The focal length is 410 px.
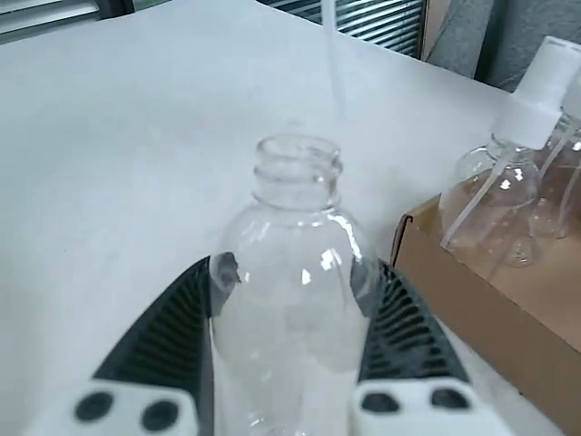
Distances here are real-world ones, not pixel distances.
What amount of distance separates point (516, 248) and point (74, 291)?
0.986 ft

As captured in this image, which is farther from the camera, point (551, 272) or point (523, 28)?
point (523, 28)

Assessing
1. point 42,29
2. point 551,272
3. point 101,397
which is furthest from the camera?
point 42,29

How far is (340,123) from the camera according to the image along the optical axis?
1.492ft

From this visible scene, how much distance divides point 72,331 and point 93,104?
1.071ft

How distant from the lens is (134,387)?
3.02 inches

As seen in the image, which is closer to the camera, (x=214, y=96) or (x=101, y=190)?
(x=101, y=190)

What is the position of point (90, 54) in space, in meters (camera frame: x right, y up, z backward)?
(-0.304, 0.238, -0.599)

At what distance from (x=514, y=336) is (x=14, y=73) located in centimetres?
64.7

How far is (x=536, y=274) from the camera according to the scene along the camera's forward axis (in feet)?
0.91

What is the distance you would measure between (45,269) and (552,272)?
347 millimetres

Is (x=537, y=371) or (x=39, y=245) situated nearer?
(x=537, y=371)

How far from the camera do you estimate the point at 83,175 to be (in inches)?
14.61

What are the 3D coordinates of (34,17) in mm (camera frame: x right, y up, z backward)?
(-413, 312, -633)

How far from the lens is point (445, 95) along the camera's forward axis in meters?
0.49

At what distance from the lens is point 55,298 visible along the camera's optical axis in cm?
26.3

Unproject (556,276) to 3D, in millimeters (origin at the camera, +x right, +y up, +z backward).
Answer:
(174, -39, -277)

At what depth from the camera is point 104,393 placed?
0.246 feet

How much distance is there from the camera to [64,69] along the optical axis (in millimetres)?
560

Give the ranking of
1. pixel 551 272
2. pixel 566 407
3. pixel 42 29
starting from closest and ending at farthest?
pixel 566 407, pixel 551 272, pixel 42 29

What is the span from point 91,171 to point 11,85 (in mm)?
255

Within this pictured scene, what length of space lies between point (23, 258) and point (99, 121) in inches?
8.36

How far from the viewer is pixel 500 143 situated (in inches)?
7.26
